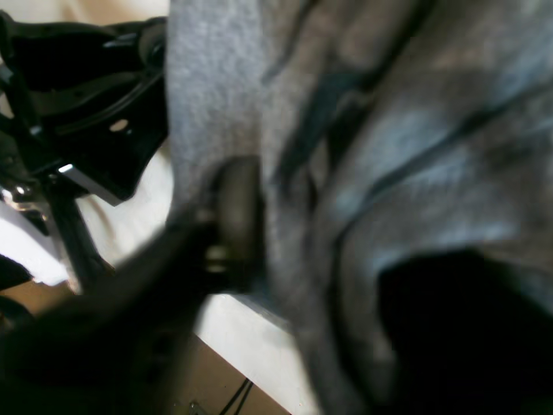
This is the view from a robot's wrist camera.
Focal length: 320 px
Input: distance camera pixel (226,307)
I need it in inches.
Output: 8.5
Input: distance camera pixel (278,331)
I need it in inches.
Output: 7.7
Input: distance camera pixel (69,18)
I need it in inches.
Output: 8.3
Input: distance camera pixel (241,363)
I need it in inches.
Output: 8.8
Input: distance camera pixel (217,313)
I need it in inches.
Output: 8.7
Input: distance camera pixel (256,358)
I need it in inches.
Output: 8.4
